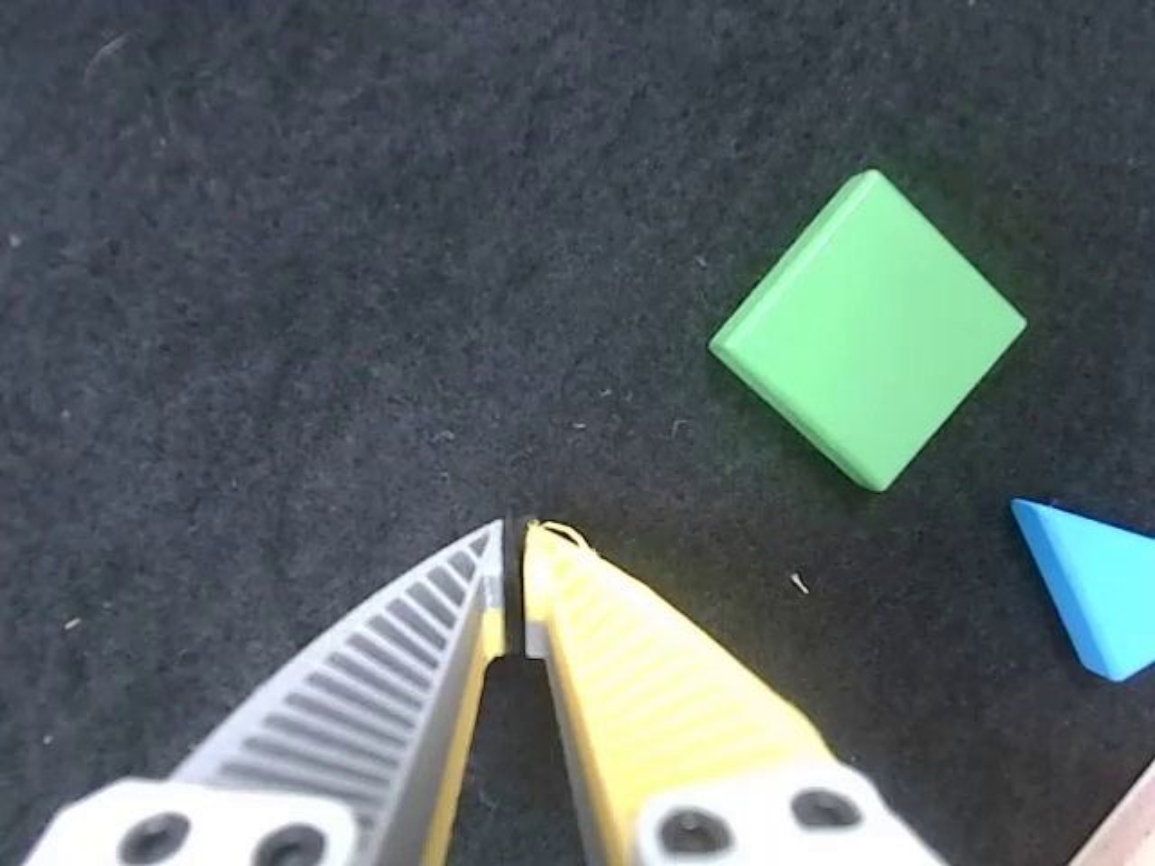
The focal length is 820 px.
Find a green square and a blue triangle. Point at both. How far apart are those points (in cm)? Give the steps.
Green square: at (868, 329), depth ≈ 12.4 cm
Blue triangle: at (1094, 580), depth ≈ 13.4 cm
Offset in the image plane ≈ 5.7 cm
Depth offset = 13.4 − 12.4 = 1.0 cm
Total distance = √(offset in the image plane² + depth offset²) = √(5.7² + 1.0²) = 5.8 cm
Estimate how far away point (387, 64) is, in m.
0.120
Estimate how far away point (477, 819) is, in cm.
13.2
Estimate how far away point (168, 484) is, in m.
0.123
